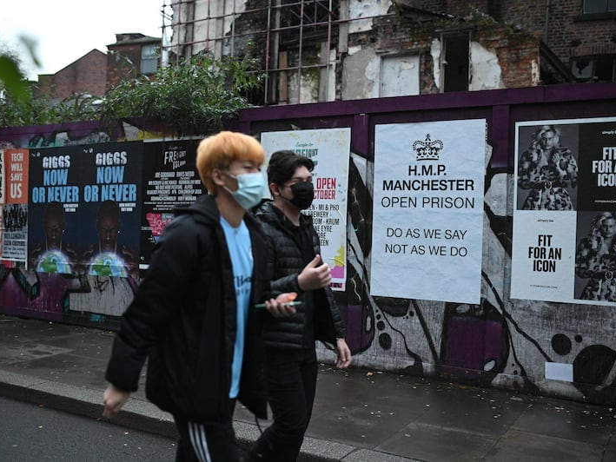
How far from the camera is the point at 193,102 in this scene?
8361 mm

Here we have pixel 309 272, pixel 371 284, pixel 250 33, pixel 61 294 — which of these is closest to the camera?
pixel 309 272

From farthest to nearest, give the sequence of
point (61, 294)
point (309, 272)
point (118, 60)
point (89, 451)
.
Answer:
1. point (118, 60)
2. point (61, 294)
3. point (89, 451)
4. point (309, 272)

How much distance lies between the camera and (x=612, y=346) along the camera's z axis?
5.82 metres

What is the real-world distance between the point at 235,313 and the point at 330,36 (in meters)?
15.6

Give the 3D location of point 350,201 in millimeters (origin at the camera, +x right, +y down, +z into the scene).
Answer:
(485, -342, 7267)

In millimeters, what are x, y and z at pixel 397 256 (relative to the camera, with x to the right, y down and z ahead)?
(975, 279, 6943)

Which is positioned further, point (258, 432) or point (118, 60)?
point (118, 60)

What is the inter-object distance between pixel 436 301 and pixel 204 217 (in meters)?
4.47

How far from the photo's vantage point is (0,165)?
1038cm

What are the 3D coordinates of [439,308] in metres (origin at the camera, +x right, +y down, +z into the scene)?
(1.37, 0.81, 6.67)

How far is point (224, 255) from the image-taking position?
2676mm

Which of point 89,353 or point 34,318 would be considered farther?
point 34,318

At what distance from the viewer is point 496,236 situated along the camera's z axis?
253 inches

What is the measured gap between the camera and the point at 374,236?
7.09 m

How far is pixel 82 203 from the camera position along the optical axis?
31.1 ft

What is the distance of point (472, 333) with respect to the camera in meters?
6.48

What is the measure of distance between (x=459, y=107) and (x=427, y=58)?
9.78m

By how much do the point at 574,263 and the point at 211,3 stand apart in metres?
16.5

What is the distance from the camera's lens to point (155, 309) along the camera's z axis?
251 centimetres

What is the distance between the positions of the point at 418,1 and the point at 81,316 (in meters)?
14.5

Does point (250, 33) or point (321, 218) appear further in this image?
point (250, 33)

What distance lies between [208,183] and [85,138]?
7447 millimetres
